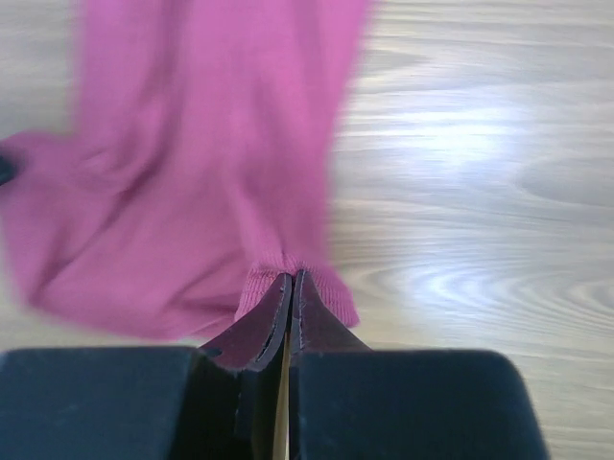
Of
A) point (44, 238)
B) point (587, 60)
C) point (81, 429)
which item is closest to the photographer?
point (81, 429)

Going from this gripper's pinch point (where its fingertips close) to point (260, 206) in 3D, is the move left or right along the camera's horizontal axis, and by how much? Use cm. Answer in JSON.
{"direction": "left", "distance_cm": 2.5}

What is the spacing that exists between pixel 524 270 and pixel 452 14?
0.16m

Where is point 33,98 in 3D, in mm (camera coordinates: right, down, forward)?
(-181, -88, 245)

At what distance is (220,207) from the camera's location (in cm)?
23.8

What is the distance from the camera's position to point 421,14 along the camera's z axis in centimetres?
21.6

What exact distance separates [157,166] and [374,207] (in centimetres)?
13.7

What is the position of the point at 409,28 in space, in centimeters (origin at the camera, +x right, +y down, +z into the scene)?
(5.8, -11.8, 21.8)

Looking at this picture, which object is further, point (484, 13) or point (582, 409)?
point (582, 409)

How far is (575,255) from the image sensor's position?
0.752 ft

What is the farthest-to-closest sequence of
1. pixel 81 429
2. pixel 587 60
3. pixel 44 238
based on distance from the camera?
pixel 44 238 → pixel 587 60 → pixel 81 429

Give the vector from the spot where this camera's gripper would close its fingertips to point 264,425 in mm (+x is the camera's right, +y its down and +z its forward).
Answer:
(-2, 11, -90)

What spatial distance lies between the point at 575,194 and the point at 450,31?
0.12 m

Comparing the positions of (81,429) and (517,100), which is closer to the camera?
(81,429)

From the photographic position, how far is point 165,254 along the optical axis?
245 millimetres

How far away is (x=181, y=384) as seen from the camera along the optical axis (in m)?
0.03

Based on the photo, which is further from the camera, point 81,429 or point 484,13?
point 484,13

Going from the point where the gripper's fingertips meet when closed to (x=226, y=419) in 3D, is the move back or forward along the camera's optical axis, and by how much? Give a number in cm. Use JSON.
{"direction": "back", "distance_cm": 10.4}

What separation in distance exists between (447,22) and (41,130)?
26.4cm

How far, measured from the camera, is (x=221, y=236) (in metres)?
0.24

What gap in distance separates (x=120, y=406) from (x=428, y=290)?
9.09 inches

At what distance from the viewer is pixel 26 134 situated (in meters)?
0.25

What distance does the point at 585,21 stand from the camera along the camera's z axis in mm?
209

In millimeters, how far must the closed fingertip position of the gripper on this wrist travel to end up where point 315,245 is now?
89

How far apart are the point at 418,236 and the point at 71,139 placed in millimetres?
232

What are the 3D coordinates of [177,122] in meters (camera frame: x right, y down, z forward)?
(-0.081, -0.068, 0.233)

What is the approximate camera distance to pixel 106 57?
23.6cm
